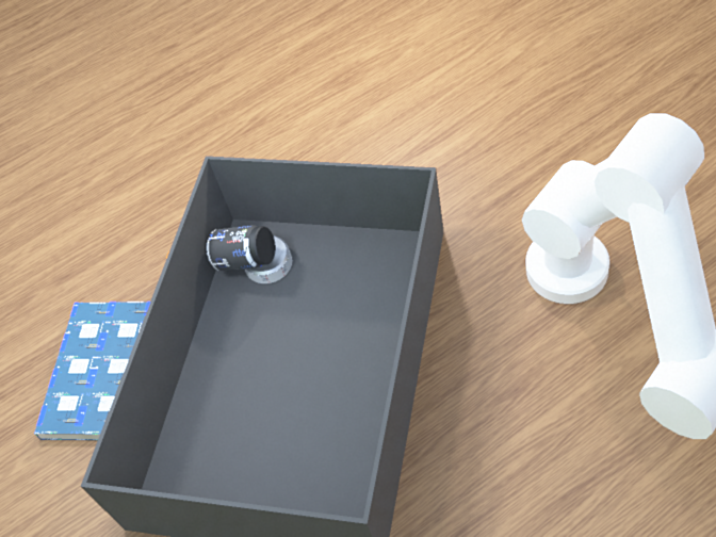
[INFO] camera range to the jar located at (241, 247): 5 ft
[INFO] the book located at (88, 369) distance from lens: 5 ft
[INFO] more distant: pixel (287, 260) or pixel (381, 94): Pixel (381, 94)
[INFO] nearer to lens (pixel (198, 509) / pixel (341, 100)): Pixel (198, 509)
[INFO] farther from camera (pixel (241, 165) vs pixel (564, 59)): Pixel (564, 59)
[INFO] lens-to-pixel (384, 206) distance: 5 ft
